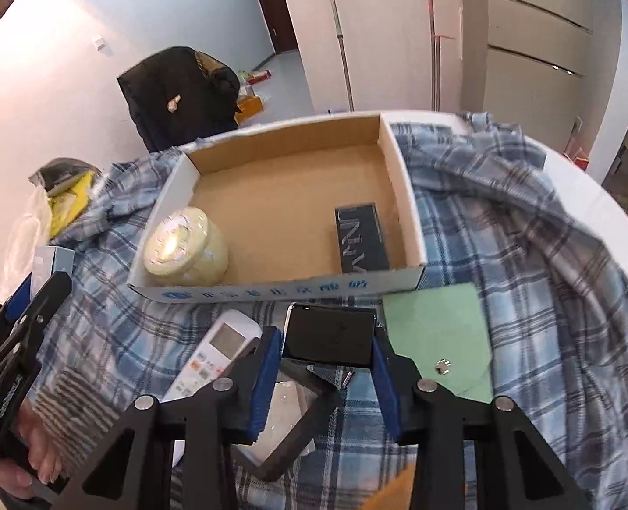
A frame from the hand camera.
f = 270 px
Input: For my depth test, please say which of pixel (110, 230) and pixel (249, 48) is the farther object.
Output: Pixel (249, 48).
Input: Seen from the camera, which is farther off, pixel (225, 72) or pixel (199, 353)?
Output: Pixel (225, 72).
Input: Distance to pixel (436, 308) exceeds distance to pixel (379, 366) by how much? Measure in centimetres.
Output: 7.7 cm.
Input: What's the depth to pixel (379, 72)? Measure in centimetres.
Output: 126.0 cm.
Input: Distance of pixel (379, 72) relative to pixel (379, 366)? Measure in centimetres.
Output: 163.6 cm.
